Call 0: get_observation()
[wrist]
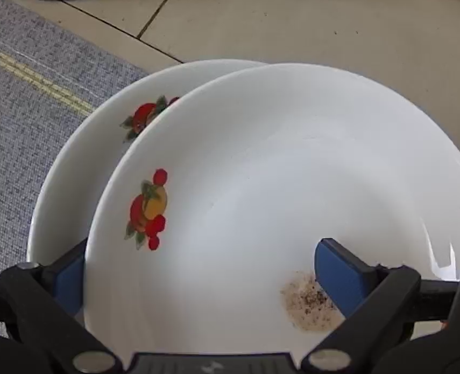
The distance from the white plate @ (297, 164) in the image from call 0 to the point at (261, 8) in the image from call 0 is 12 centimetres.
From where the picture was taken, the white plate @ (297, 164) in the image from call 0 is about 17 centimetres away.
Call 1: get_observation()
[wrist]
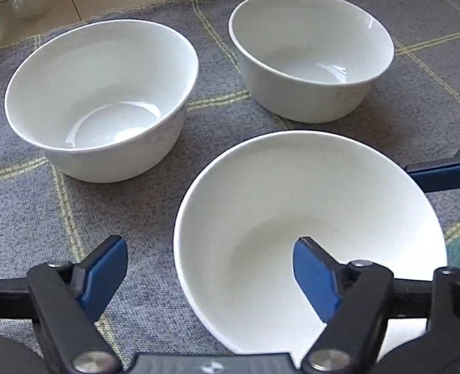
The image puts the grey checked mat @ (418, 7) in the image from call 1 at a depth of 37 centimetres.
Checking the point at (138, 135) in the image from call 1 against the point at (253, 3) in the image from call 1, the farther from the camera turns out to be the point at (253, 3) in the image from call 1.
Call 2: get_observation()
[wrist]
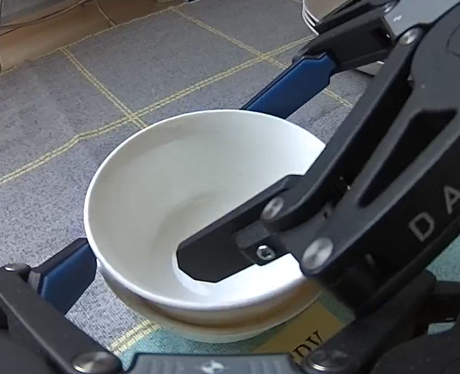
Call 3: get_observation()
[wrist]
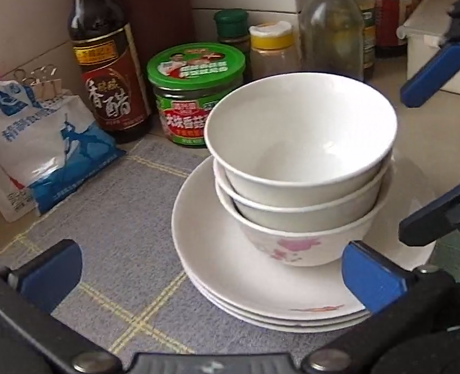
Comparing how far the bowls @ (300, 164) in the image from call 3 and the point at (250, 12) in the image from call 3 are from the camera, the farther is the point at (250, 12) in the image from call 3.
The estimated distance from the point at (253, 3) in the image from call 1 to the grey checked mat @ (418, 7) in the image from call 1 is 23 centimetres.
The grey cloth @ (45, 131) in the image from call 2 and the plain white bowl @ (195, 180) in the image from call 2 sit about 17 centimetres from each other.
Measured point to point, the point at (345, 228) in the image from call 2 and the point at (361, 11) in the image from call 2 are 13 centimetres apart.
